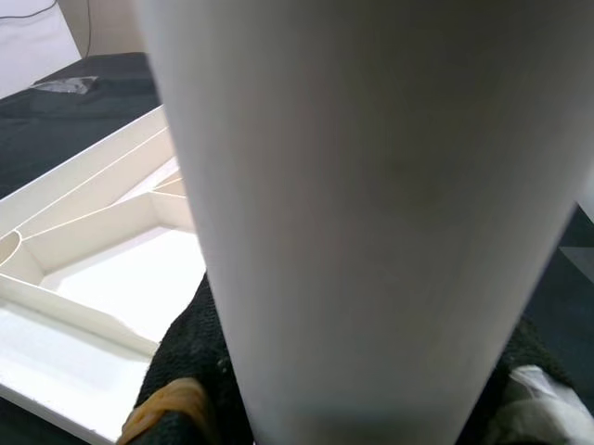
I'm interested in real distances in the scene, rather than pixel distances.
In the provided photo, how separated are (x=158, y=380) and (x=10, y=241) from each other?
27.8 centimetres

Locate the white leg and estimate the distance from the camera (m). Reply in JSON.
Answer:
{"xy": [371, 223], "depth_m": 0.045}

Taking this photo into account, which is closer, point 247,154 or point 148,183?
point 247,154

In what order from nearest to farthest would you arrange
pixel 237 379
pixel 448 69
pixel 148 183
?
pixel 448 69, pixel 237 379, pixel 148 183

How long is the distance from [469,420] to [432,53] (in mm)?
60

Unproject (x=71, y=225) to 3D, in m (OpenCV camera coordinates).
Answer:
(-0.172, 0.005, 0.283)

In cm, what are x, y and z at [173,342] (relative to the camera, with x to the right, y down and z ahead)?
(-2.1, 2.1, 6.3)

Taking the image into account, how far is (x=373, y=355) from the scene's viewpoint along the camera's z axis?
0.186 ft

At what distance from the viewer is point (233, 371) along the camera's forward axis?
0.062 metres

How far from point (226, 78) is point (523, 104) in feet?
0.103

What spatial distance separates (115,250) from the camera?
10.81 inches

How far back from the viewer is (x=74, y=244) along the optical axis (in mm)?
278

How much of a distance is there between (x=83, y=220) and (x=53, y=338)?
10.7cm

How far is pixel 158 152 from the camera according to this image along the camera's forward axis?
0.383 meters

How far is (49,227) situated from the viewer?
0.917 feet

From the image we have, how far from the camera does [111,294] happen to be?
0.790 ft

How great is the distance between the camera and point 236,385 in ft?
0.204
